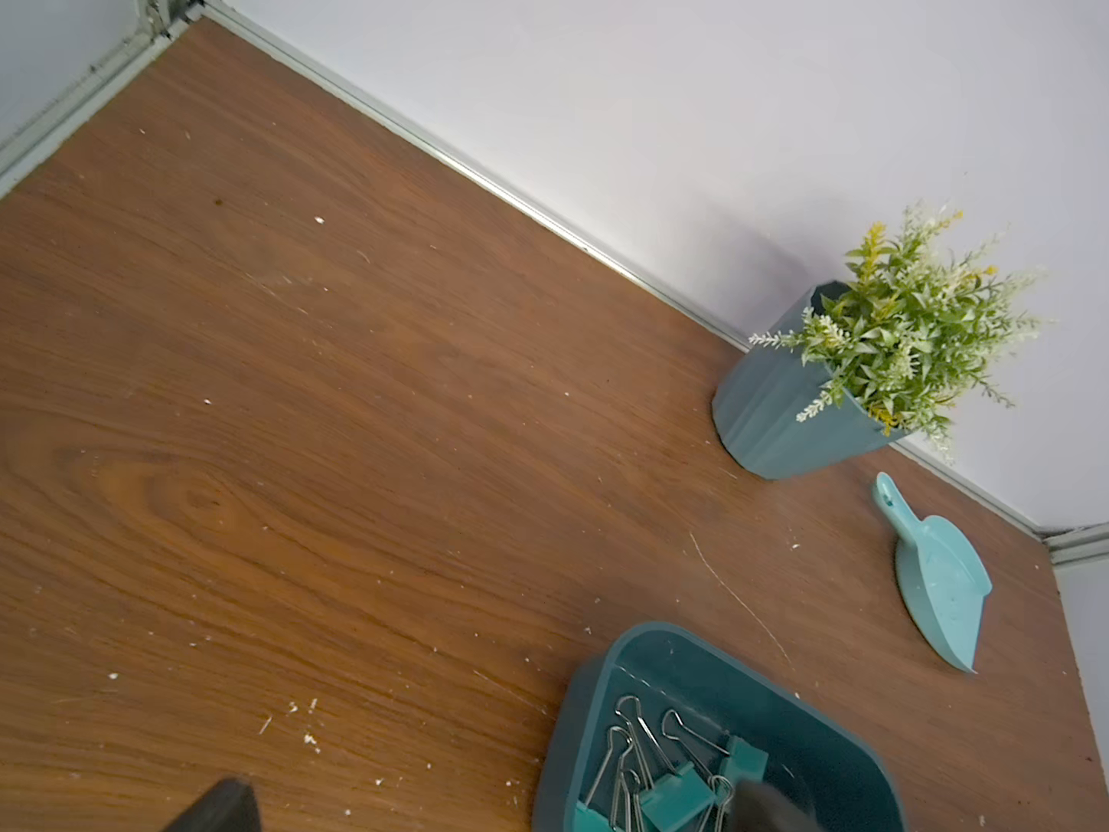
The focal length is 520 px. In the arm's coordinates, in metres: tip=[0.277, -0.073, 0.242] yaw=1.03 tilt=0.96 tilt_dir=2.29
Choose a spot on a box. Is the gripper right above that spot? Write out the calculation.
Box: at (554, 787)
Spot straight below the gripper: (318, 756)
Offset right in the image ≈ 0.125 m
Offset up in the image ≈ -0.015 m
Image right, in the arm's axes = (cos(yaw), sin(yaw)) = (cos(1.03), sin(1.03)) = (0.515, 0.857)
Image up, in the arm's axes = (-sin(yaw), cos(yaw)) = (-0.857, 0.515)
Move = offset right × image right + offset up × image up = 0.125 × (0.515, 0.857) + (-0.015) × (-0.857, 0.515) = (0.077, 0.099) m
Target = tip + move = (0.277, -0.073) + (0.077, 0.099) = (0.354, 0.026) m
Distance to move = √(0.077² + 0.099²) = 0.125 m
Lined up (within 0.02 m)? 0.125 ≥ 0.02, so no
